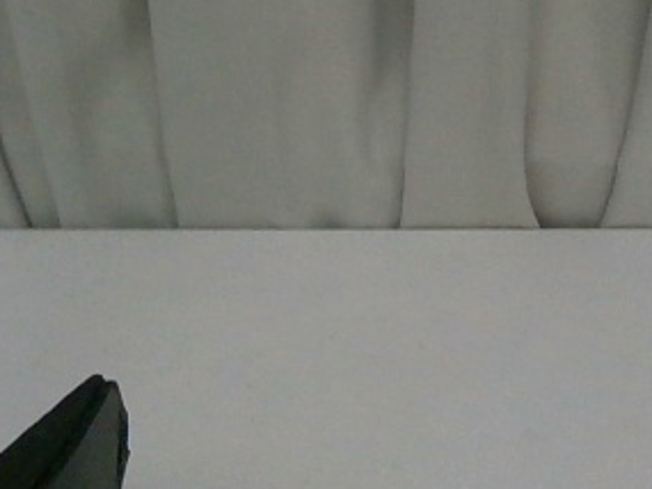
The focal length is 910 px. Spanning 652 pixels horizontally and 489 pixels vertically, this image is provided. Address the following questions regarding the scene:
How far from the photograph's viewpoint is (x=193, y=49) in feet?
1.625

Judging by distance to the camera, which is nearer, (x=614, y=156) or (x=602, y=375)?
(x=602, y=375)

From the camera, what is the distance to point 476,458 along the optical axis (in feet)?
1.433

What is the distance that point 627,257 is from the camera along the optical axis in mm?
560

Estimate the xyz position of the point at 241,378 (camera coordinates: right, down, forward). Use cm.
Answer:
(-4.4, 7.0, 49.0)

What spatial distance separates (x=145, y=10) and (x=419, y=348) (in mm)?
238

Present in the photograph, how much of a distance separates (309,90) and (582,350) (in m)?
0.209

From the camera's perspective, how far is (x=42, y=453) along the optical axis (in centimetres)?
8.7

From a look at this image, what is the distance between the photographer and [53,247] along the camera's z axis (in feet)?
1.939

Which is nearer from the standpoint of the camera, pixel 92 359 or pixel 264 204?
pixel 92 359

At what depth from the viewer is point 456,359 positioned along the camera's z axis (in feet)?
1.621

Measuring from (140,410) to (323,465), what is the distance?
0.101 meters

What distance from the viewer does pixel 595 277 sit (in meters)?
0.547

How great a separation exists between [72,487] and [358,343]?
42.3 cm

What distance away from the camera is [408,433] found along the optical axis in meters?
0.453

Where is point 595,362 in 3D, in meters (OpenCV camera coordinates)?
(0.145, 0.063, 0.488)

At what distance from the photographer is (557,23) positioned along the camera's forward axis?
1.599 ft

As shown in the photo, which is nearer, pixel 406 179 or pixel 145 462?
pixel 145 462

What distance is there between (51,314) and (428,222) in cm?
23.5

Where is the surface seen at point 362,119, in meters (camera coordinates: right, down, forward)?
(0.022, -0.073, 0.532)

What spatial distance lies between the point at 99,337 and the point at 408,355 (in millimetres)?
172
